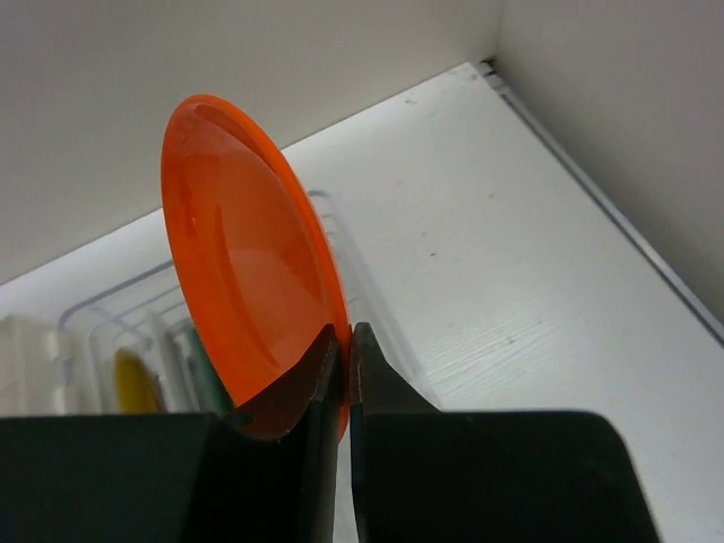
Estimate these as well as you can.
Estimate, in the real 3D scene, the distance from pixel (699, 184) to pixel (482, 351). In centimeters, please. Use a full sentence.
The segment joining pixel (699, 184) and pixel (482, 351) has a length of 27.9 cm.
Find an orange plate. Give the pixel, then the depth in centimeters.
(243, 249), 20.1 cm
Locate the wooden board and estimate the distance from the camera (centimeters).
I can't spot any wooden board.
